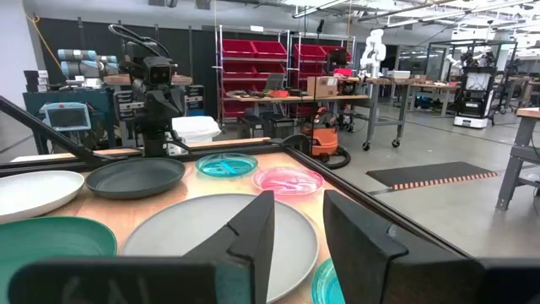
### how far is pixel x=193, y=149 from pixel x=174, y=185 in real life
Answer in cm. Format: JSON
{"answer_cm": 24.1}

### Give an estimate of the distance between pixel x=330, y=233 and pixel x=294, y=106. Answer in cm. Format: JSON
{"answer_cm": 360.4}

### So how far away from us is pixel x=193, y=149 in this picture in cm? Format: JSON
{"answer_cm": 79.0}

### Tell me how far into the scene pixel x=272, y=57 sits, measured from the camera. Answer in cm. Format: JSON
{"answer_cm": 412.4}

